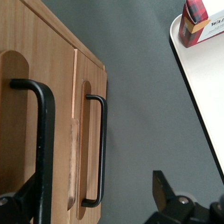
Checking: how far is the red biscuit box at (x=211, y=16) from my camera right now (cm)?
Its depth is about 25.7 cm.
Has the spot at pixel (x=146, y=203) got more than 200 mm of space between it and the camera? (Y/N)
Y
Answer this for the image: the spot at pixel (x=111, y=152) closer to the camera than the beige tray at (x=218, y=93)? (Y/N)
N
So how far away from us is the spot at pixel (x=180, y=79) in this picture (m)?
Estimated at 0.363 m.
